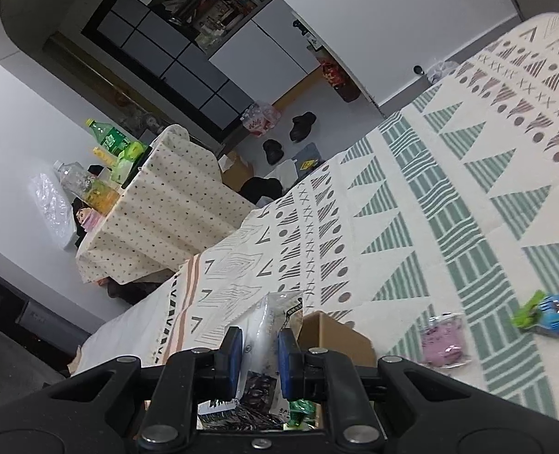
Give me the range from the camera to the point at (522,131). It's roughly 0.355 m from the lens.
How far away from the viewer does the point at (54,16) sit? That's 2.334 m.
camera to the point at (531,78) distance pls The point at (531,78) sits about 0.376 m away.
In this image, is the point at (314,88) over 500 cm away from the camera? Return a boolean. False
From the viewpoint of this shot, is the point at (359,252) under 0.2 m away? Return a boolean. False
